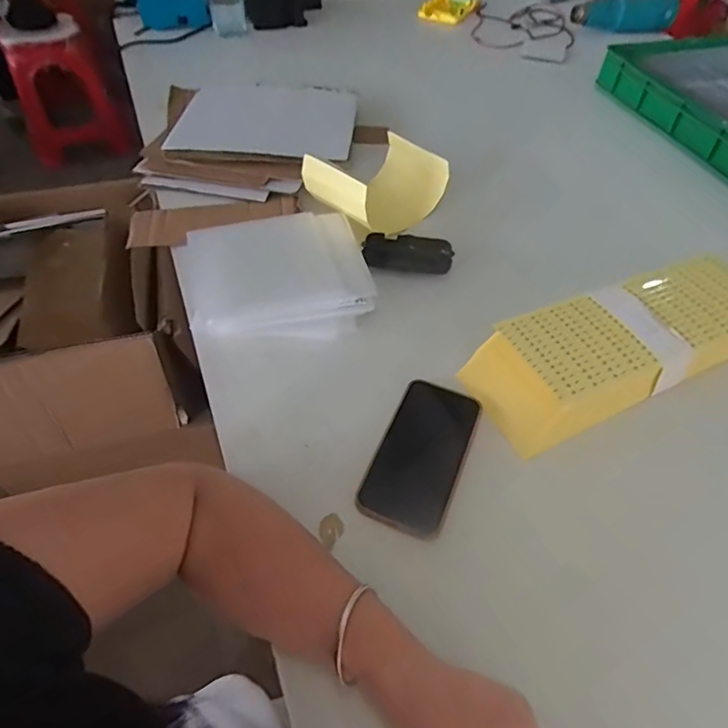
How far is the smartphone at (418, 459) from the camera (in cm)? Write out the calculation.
Edge pixels: (444, 387), (393, 528)
Physical size across the line of sight ≈ 13.9 cm
Apparent size = √((444 - 393)² + (528 - 387)²) = 150 px
Focal length ≈ 500 px
Depth = focal length × physical size / apparent size = 500 × 13.9 / 150 = 46.3 cm
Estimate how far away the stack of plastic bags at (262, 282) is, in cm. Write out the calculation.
Edge pixels: (181, 293), (365, 261)
Physical size across the line of sight ≈ 21.8 cm
Apparent size = √((365 - 181)² + (293 - 261)²) = 187 px
Depth = focal length × physical size / apparent size = 500 × 21.8 / 187 = 58.3 cm
